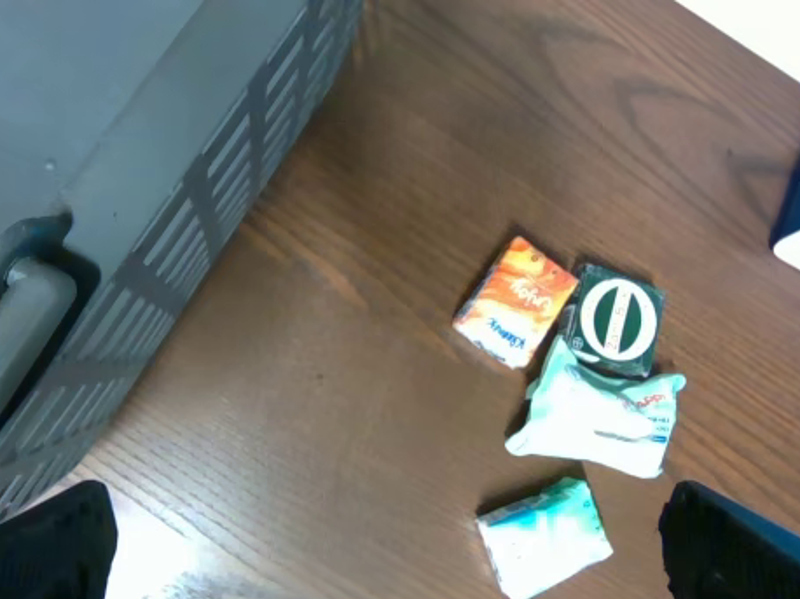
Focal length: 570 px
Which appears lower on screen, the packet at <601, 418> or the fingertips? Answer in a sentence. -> In the shot, the fingertips appear lower than the packet at <601, 418>.
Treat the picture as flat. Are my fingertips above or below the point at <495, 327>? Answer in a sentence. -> In the picture, the fingertips are below the point at <495, 327>.
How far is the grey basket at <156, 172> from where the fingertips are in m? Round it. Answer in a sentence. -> Distance is 0.08 m.
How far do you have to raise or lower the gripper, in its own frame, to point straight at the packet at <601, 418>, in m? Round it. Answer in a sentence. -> Move 0.15 m down.
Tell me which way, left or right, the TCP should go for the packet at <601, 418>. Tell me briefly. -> Hmm, right.
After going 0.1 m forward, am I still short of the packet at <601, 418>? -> yes
